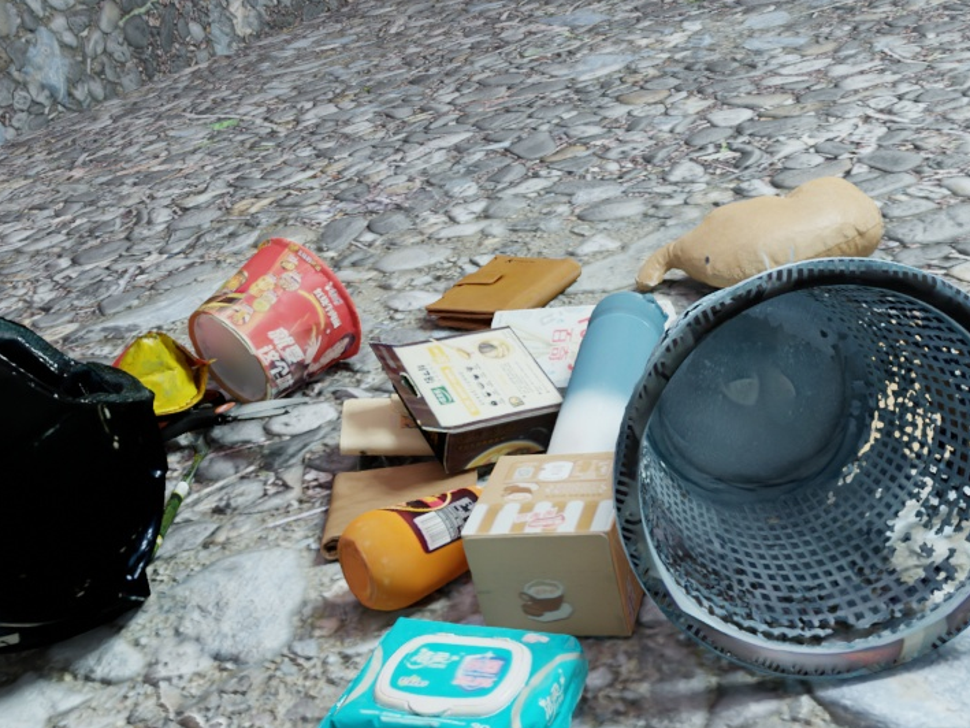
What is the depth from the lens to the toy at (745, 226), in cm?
115.3
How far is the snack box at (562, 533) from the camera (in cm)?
78.0
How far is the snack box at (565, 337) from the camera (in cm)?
104.3
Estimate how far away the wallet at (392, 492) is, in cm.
92.9
